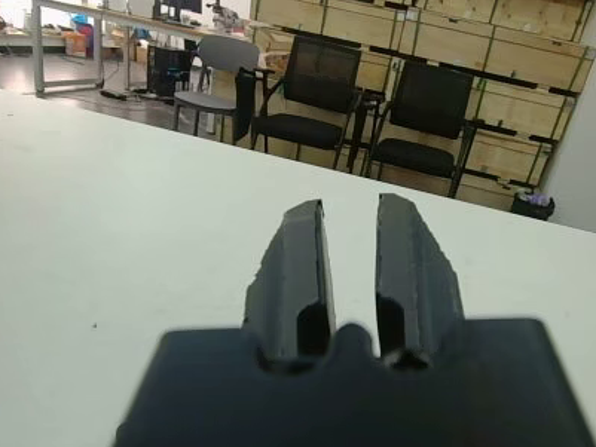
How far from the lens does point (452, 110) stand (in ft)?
7.603

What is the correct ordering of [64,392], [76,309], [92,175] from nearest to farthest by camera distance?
[64,392]
[76,309]
[92,175]

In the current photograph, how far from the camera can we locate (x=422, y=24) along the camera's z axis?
2.439 meters

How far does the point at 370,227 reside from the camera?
461mm

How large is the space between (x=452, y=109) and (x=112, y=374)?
2385 millimetres

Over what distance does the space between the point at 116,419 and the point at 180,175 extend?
0.348 metres

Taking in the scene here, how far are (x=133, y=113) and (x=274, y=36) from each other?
4.016 feet

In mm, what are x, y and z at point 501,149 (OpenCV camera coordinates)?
(1141, -420, 2353)

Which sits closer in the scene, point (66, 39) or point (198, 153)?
point (198, 153)

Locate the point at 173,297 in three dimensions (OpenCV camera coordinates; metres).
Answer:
(-0.080, 0.048, 0.300)

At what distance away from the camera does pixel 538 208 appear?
2.178 m

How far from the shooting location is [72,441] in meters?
0.195

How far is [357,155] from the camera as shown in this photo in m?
2.471

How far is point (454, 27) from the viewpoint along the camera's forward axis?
2379 mm

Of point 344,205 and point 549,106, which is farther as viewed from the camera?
point 549,106

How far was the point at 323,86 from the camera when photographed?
248.9cm

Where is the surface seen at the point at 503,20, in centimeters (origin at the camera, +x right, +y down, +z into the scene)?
(115.1, -115.2, 235.8)

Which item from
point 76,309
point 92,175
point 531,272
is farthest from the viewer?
point 92,175

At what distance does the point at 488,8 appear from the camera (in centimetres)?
236.6

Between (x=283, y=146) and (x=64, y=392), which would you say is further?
(x=283, y=146)

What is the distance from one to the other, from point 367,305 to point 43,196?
29.9 centimetres

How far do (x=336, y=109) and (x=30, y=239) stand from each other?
7.459ft

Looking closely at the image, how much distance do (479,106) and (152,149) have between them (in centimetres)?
224.1
